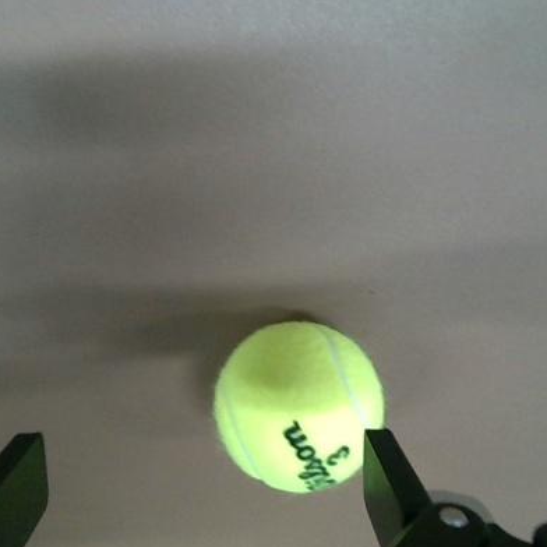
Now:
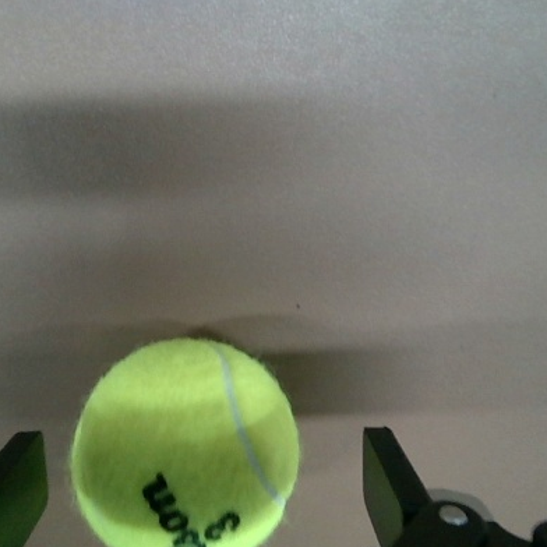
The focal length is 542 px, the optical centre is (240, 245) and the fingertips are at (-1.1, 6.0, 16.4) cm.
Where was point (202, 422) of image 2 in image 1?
[321, 384]
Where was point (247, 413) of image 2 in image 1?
[350, 376]
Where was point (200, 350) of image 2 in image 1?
[308, 331]
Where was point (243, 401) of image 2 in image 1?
[346, 367]
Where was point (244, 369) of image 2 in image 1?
[342, 343]
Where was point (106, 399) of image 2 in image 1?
[246, 369]
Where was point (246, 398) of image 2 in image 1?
[348, 365]
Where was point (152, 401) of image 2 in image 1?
[283, 370]
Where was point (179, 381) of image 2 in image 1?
[300, 355]
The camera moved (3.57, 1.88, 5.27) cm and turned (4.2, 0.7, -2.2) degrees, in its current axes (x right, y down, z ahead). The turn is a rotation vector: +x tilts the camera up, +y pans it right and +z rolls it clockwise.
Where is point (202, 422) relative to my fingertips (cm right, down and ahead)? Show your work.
In image 1: (321, 384)
Lens distortion: small
Without the rotation = (321, 384) rotated by (-4.2, -0.7, 2.2) degrees = (310, 430)
Parallax in x = 310 - 202 = 108 px
Pixels from centre = 310 - 240 = 70 px
Depth = (focal length * move right - pixels from centre * move ahead) / parallax = (542 * 3.57 - 70 * 5.27) / 108 = (1934.94 - 368.9) / 108 = 1566.04 / 108 = 14.5 cm
Right of the camera = (x - centre x) * depth / focal length = (202 - 240) * 14.5 / 542 = -1.0 cm
Down from the camera = (y - centre y) * depth / focal length = (422 - 245) * 14.5 / 542 = 4.7 cm
Offset = (right, down, depth) - fingertips = (-1.0, 4.7, 14.5) - (-1.1, 6.0, 16.4) = (0.1, -1.3, -1.9) cm
Between the fingers? maybe
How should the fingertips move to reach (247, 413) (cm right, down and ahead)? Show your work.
In image 1: (350, 376)
Lens distortion: small
Without the rotation = (350, 376) rotated by (-4.2, -0.7, 2.2) degrees = (339, 423)
Parallax in x = 339 - 247 = 92 px
Pixels from centre = 339 - 240 = 99 px
Depth = (focal length * move right - pixels from centre * move ahead) / parallax = (542 * 3.57 - 99 * 5.27) / 92 = (1934.94 - 521.73) / 92 = 1413.21 / 92 = 15.4 cm
Right of the camera = (x - centre x) * depth / focal length = (247 - 240) * 15.4 / 542 = 0.2 cm
Down from the camera = (y - centre y) * depth / focal length = (413 - 245) * 15.4 / 542 = 4.8 cm
Offset = (right, down, depth) - fingertips = (0.2, 4.8, 15.4) - (-1.1, 6.0, 16.4) = (1.3, -1.2, -1.0) cm
Between the fingers? maybe
